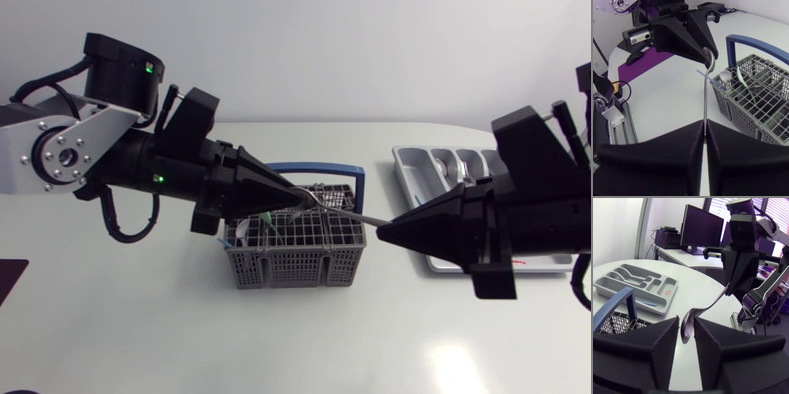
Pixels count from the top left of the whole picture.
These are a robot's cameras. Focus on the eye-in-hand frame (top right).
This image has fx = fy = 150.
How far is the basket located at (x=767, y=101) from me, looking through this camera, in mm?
259 mm

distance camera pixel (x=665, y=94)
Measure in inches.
22.0 in

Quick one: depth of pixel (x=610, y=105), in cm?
45.5 cm

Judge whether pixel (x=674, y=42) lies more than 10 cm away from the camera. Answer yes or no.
yes

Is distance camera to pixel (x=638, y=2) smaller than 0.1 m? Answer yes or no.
no

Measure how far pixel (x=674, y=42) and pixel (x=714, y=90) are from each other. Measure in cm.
18.2 cm

